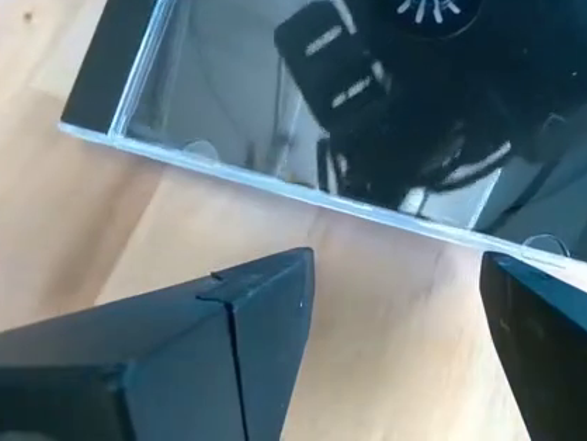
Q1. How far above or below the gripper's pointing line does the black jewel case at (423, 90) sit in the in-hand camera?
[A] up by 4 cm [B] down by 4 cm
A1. A

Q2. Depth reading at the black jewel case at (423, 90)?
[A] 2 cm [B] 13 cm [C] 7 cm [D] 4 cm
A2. B

